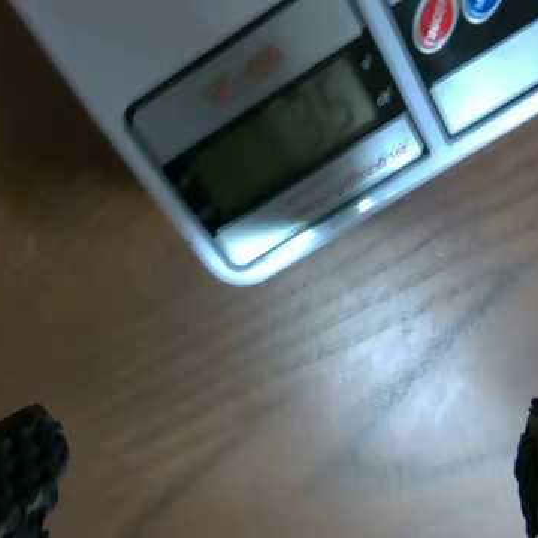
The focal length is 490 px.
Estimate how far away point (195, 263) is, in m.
0.162
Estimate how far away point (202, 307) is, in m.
0.166
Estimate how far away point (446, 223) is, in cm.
16.2
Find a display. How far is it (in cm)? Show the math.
Pixel: (284, 142)
Endpoints: (205, 192), (363, 87)
Size in the image = sqrt((363 - 205)**2 + (192 - 87)**2) = 190 px
Actual size ~ 5.2 cm
Distance = focal length * actual size / size in the image = 490 * 5.2 / 190 = 13.4 cm
